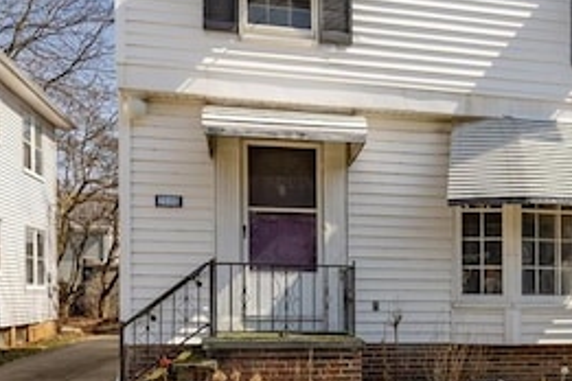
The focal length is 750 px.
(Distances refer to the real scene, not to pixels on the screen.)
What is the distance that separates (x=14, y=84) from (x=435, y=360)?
1324cm

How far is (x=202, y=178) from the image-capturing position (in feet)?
30.3

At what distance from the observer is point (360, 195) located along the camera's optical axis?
9434 mm

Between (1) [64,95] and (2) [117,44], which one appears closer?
(2) [117,44]

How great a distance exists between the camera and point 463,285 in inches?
372

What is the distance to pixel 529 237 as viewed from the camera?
9403 millimetres

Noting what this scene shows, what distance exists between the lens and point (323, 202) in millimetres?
9394

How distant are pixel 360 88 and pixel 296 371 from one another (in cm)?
351

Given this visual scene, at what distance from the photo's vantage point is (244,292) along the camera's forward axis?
905 cm

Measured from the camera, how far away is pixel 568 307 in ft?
30.5

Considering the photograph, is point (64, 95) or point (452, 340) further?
point (64, 95)

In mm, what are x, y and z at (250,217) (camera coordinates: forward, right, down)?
(9376, -388, 328)

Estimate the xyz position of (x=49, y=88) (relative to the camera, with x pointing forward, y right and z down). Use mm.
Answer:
(25253, -7324, -3274)

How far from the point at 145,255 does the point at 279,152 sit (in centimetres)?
197

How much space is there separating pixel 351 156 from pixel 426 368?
112 inches

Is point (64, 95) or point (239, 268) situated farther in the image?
point (64, 95)

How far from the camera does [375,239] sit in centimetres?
942

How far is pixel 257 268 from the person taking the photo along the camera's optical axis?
30.0 ft

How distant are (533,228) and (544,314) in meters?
1.11

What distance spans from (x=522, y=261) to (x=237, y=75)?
431 centimetres

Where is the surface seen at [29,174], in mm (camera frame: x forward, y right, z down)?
(20668, -6434, -458)
